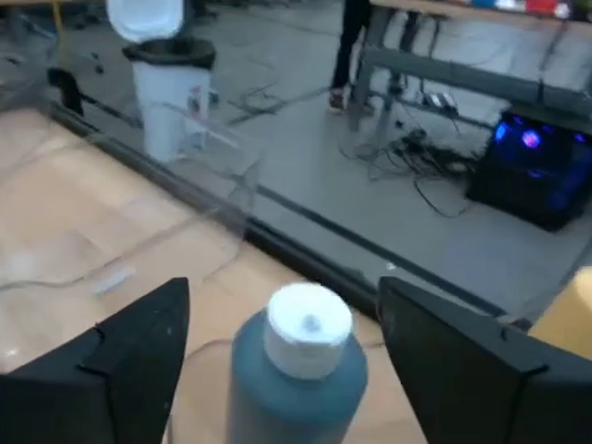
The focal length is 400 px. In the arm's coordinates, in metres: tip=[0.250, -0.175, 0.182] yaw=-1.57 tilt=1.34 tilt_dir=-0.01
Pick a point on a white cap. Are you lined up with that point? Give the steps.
White cap: at (308, 313)
Going straight down, the gripper lands at: (274, 365)
Gap right in the image ≈ 0.011 m
Gap up in the image ≈ 0.011 m
Image right, in the arm's axes = (cos(yaw), sin(yaw)) = (cos(-1.57), sin(-1.57)) = (0.001, -1.000)
Image up, in the arm's axes = (-sin(yaw), cos(yaw)) = (1.000, 0.001)
Move = gap right × image right + gap up × image up = 0.011 × (0.001, -1.000) + 0.011 × (1.000, 0.001) = (0.011, -0.011) m
Goal = tip + move = (0.250, -0.175) + (0.011, -0.011) = (0.261, -0.186) m
Distance to move = √(0.011² + (-0.011)²) = 0.016 m
Lined up (within 0.02 m)? 0.016 < 0.02, so yes
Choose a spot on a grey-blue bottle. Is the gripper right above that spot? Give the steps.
Grey-blue bottle: at (286, 408)
Going straight down, the gripper lands at: (274, 365)
Gap right in the image ≈ 0.005 m
Gap up in the image ≈ -0.007 m
Image right, in the arm's axes = (cos(yaw), sin(yaw)) = (cos(-1.57), sin(-1.57)) = (0.001, -1.000)
Image up, in the arm's axes = (-sin(yaw), cos(yaw)) = (1.000, 0.001)
Move = gap right × image right + gap up × image up = 0.005 × (0.001, -1.000) + (-0.007) × (1.000, 0.001) = (-0.007, -0.005) m
Goal = tip + move = (0.250, -0.175) + (-0.007, -0.005) = (0.243, -0.180) m
Distance to move = √((-0.007)² + (-0.005)²) = 0.009 m
Lined up (within 0.02 m)? 0.009 < 0.02, so yes
